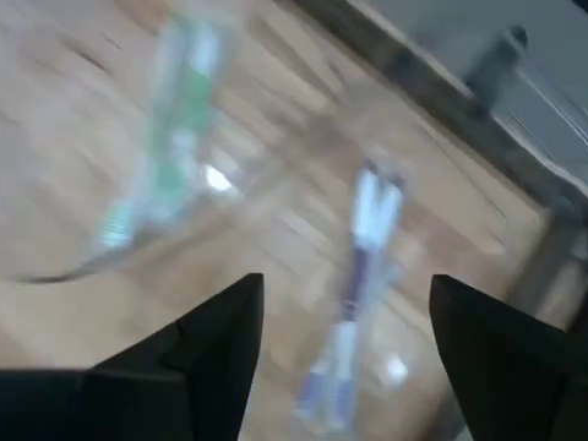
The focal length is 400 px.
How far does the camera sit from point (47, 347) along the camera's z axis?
10.31 inches

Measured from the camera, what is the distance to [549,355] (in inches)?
2.42

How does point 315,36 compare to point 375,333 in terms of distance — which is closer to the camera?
point 375,333

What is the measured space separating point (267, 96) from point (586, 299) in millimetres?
297

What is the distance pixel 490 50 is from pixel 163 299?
1.055 ft

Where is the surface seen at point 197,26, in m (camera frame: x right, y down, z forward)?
(-0.075, -0.153, 0.317)

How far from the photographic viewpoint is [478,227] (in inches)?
12.39

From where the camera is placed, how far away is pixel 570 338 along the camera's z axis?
68mm

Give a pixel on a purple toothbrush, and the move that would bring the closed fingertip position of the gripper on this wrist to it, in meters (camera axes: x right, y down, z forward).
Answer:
[360,270], offset (0.035, 0.018, 0.187)

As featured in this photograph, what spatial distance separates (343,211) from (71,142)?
0.663 ft

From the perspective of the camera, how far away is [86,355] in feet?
0.86

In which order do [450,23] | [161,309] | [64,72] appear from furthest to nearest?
[450,23], [64,72], [161,309]

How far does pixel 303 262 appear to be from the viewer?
292mm

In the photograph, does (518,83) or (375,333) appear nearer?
(375,333)

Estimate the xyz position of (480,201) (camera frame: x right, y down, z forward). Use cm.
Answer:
(15.3, -1.6, 31.9)

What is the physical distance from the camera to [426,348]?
0.29 m

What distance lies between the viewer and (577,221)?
310 millimetres

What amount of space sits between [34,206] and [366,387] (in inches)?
10.32
